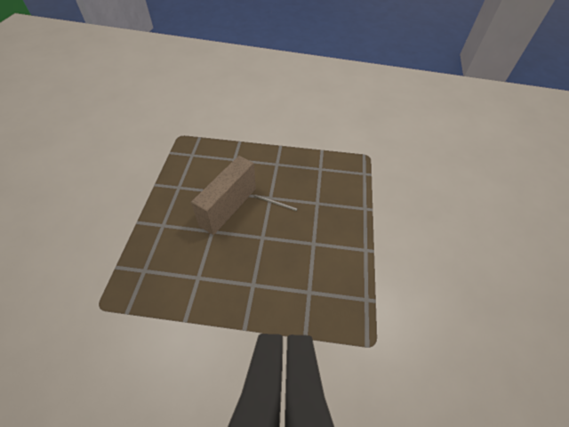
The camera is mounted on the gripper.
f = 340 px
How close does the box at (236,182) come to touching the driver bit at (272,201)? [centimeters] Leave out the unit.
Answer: 0.5
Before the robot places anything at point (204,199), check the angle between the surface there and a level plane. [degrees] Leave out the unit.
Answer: 0
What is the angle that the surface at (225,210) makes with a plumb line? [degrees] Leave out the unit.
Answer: 0
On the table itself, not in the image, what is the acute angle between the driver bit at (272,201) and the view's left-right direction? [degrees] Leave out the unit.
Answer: 22
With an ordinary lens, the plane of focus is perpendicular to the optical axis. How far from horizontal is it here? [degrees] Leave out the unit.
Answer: 36
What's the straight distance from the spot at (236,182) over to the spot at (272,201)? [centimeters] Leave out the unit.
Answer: 5.3
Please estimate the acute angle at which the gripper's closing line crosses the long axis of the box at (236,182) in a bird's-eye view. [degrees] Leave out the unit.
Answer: 59
